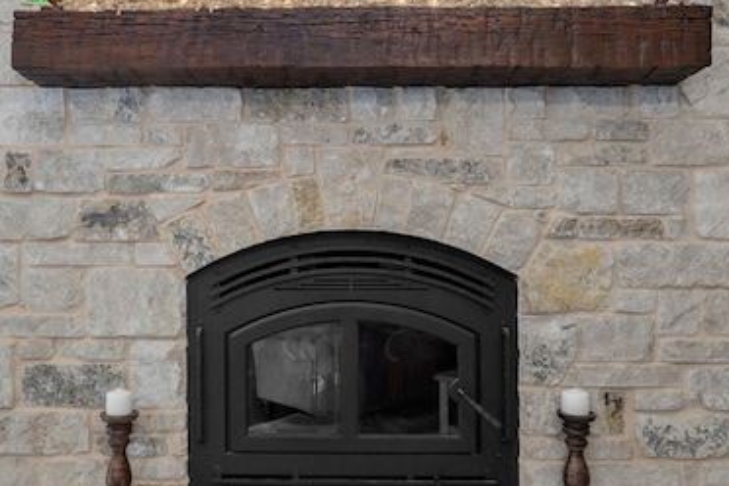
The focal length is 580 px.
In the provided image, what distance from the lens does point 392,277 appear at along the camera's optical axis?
1.80m

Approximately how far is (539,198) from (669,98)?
48cm

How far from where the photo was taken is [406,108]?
1.79 metres

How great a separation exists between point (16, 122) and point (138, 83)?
15.5 inches

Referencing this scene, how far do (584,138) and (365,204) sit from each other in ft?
2.24

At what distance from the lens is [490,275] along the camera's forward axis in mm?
1815

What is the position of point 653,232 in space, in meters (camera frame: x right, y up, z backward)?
(0.85, 0.03, -1.82)

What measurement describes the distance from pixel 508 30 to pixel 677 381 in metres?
1.13

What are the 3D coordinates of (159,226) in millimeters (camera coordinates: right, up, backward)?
(-623, 48, -1722)

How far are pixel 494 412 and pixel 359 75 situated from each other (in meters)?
1.07

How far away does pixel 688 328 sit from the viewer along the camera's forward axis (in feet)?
5.91

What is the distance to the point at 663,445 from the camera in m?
1.78

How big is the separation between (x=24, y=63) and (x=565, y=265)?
1635 millimetres

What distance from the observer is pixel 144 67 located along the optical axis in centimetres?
157

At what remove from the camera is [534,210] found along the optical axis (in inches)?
70.9

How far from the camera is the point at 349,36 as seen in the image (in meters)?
1.60

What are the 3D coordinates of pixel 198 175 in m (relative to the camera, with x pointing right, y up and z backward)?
(-0.51, 0.20, -1.74)

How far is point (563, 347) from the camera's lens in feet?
5.84
